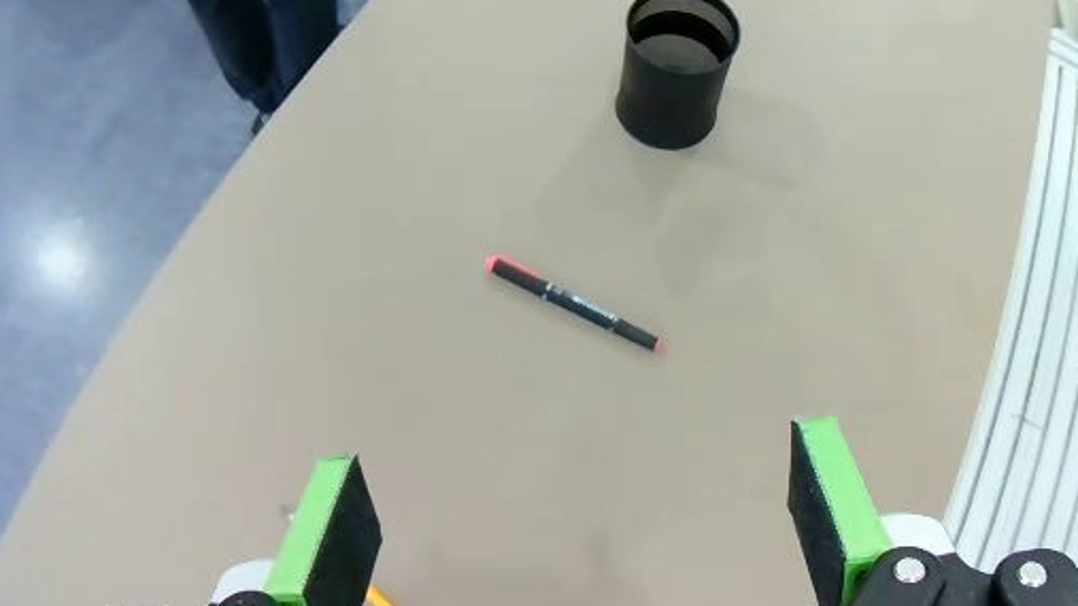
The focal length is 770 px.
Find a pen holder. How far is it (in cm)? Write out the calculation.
Location: (681, 30)
Opposite edges: (625, 53), (723, 81)
Apparent size = sqrt((723 - 625)**2 + (81 - 53)**2) = 102 px
True size ~ 7.3 cm
Distance from the camera = focal length * true size / apparent size = 770 * 7.3 / 102 = 55.1 cm
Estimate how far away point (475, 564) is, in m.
0.467
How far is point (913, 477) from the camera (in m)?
0.493
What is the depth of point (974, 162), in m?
0.606
